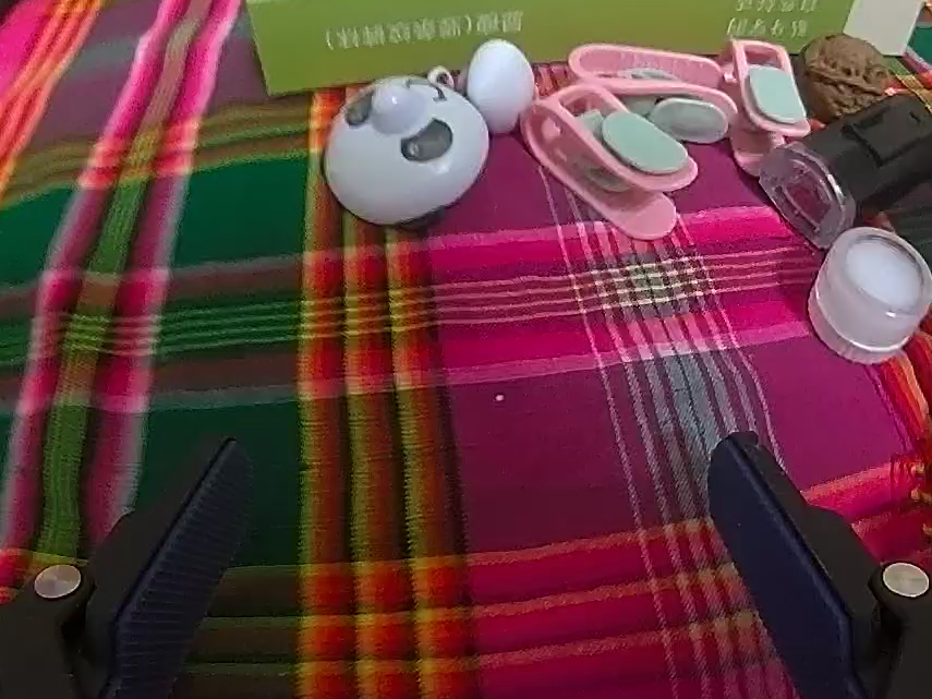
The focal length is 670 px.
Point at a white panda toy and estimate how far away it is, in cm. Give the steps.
Pixel: (410, 143)
Edge pixels: (345, 208), (459, 94)
Size in the image = sqrt((459 - 345)**2 + (208 - 94)**2) = 161 px
Real size ~ 4.0 cm
Depth = focal length * real size / size in the image = 670 * 4.0 / 161 = 16.6 cm
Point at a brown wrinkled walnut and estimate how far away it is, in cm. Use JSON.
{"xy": [846, 73], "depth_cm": 17.7}
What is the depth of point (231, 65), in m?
0.21
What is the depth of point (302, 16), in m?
0.18
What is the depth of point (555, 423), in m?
0.13
